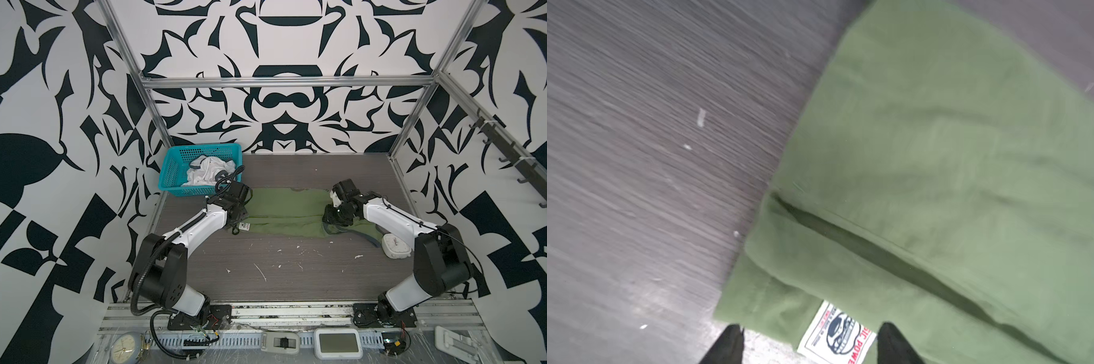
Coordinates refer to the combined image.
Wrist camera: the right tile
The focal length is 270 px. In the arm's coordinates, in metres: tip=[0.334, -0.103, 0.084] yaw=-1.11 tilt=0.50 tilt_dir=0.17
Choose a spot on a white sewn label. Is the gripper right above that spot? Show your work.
White sewn label: at (836, 340)
Going straight down, the gripper lands at: (786, 287)
Error right in the image ≈ 0.031 m
Error up in the image ≈ -0.033 m
Image right, in the arm's axes = (cos(yaw), sin(yaw)) = (cos(-1.11), sin(-1.11)) = (0.445, -0.896)
Image up, in the arm's axes = (-sin(yaw), cos(yaw)) = (0.896, 0.445)
Move = error right × image right + error up × image up = 0.031 × (0.445, -0.896) + (-0.033) × (0.896, 0.445) = (-0.016, -0.042) m
New position = tip + move = (0.334, -0.103) + (-0.016, -0.042) = (0.318, -0.145) m
Length of the move = √((-0.016)² + (-0.042)²) = 0.045 m
Lined up (within 0.02 m)? 0.045 ≥ 0.02, so no
